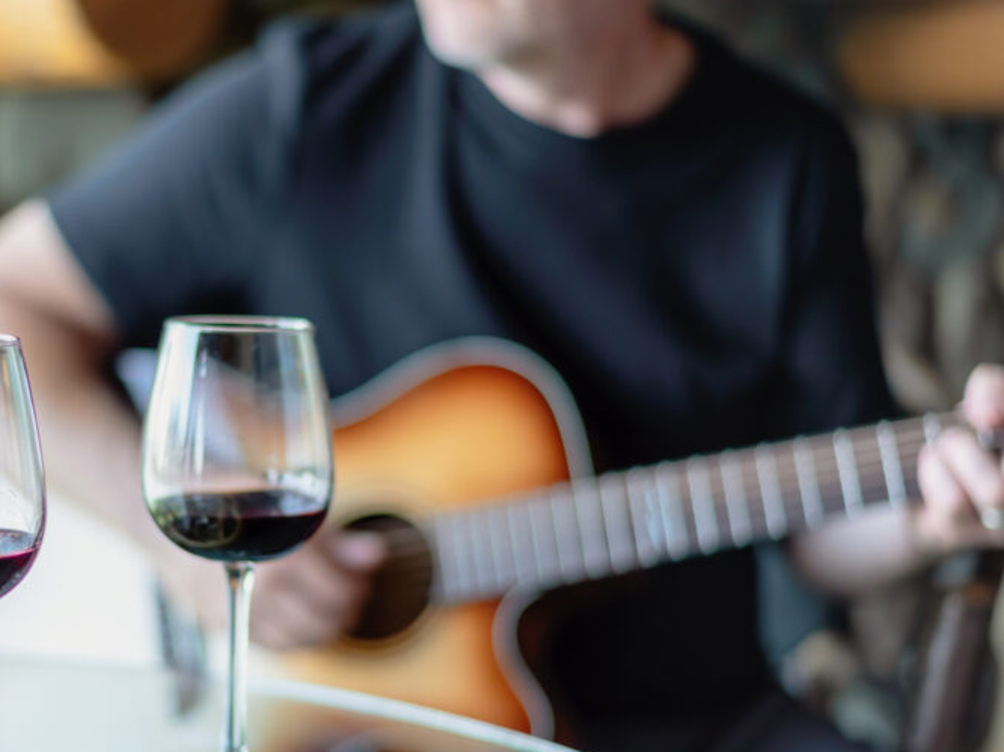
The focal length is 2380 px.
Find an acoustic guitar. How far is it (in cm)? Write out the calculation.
Pixel: (538, 520)
Edges: (261, 659), (955, 418)
Size in the image = √((955 - 261)² + (659 - 418)²) = 735 px
Physical size ≈ 61.8 cm
Distance = focal length × physical size / size in the image = 2380 × 61.8 / 735 = 200.1 cm
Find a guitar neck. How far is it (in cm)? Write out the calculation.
Pixel: (674, 510)
Edges: (439, 564), (959, 419)
Size in the image = √((959 - 439)² + (564 - 419)²) = 540 px
Physical size ≈ 44.3 cm
Distance = focal length × physical size / size in the image = 2380 × 44.3 / 540 = 195.2 cm
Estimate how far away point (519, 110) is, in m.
2.137
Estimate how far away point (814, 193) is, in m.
2.128
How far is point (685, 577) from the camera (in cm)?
212.4
